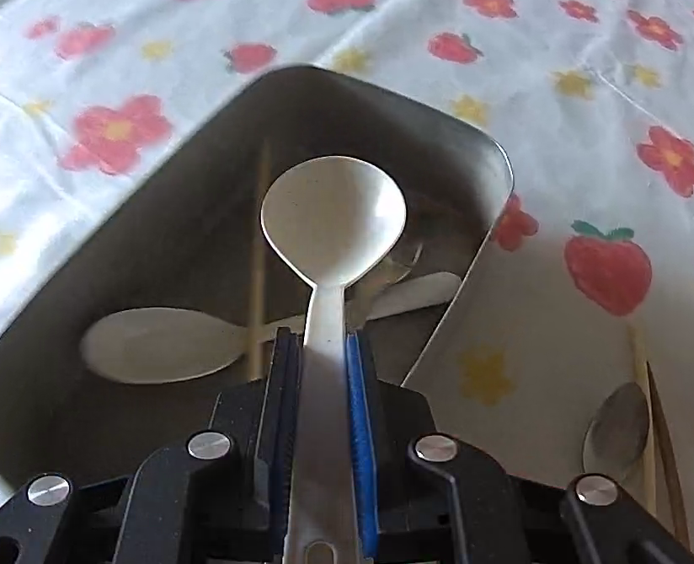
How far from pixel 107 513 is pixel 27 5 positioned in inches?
19.15

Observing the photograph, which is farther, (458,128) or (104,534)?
(458,128)

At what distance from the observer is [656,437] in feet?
0.619

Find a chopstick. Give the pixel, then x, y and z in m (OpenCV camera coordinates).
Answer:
(259, 266), at (-0.039, -0.006, 0.228)

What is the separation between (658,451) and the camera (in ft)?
0.609

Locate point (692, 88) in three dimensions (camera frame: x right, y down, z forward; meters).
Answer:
(0.266, -0.136, 0.310)

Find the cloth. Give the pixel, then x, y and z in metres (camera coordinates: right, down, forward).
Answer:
[578,30], at (0.182, -0.187, 0.338)

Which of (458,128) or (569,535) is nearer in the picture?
(569,535)

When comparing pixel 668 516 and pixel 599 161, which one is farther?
pixel 599 161

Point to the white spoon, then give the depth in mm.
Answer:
(333, 224), 172 mm

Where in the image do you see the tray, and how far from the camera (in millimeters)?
(493, 174), 197 millimeters

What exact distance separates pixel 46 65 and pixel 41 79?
1.7cm

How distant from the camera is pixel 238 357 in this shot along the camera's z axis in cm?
20.4

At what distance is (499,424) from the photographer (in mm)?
195

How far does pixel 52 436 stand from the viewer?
18.3 cm

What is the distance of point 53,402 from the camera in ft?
0.593

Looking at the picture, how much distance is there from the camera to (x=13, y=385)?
15.7 cm

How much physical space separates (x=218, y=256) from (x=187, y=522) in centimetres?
17.5

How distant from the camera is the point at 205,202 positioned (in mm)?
224

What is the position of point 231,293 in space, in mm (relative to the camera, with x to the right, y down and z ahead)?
(-50, 6, 221)
